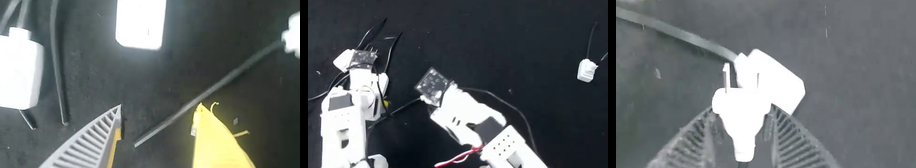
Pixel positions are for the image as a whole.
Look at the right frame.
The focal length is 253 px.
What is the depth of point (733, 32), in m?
0.22
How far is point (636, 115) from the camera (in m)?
0.19
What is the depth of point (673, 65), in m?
0.21
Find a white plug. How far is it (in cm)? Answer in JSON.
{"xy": [742, 121], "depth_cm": 11.7}
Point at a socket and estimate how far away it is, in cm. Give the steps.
Pixel: (777, 84)
Opposite edges: (735, 59), (801, 99)
Size in pixels = √((801 - 735)² + (99 - 59)²) = 77 px
Real size ≈ 6.1 cm
Depth = focal length · real size / size in pixels = 253 · 6.1 / 77 = 20.0 cm
